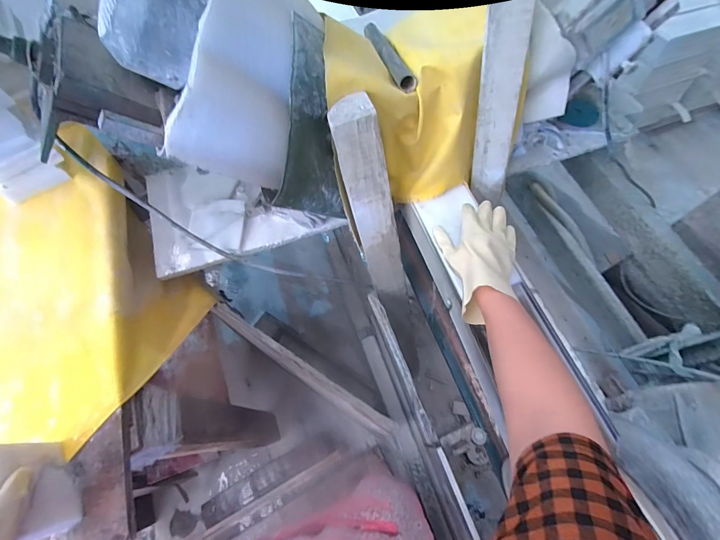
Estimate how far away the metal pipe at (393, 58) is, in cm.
59.6
